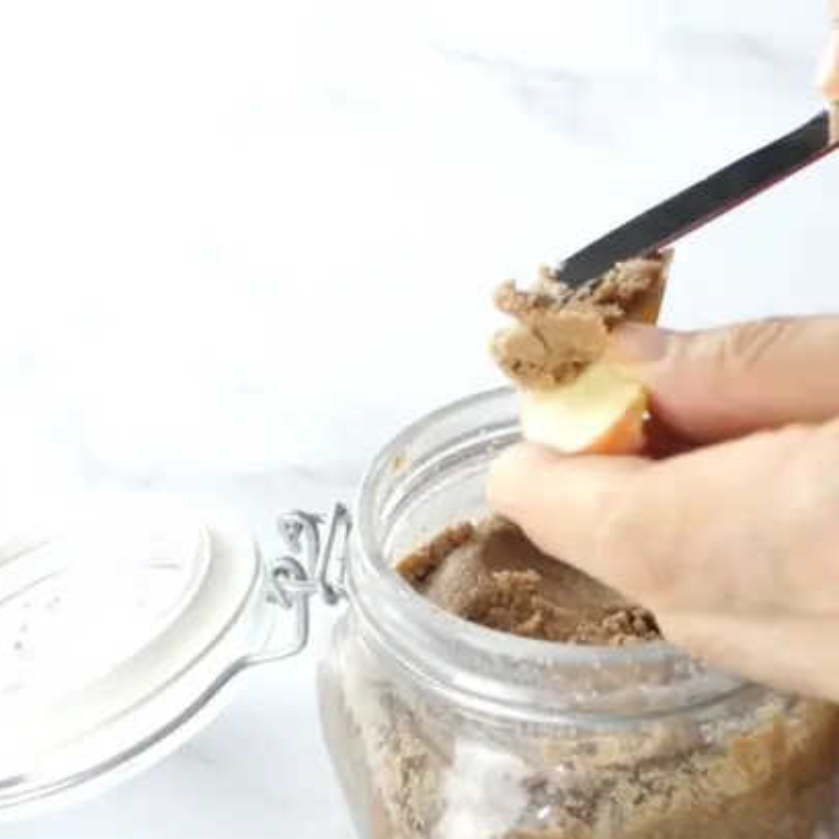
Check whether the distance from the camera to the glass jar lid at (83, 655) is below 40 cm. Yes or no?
No.

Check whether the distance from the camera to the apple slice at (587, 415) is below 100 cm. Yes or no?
Yes.

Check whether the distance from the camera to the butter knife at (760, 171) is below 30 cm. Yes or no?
No.

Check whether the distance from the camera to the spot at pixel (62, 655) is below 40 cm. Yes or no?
No.

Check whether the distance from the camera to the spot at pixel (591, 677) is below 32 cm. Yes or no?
No.

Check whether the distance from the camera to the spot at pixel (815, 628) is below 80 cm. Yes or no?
Yes.

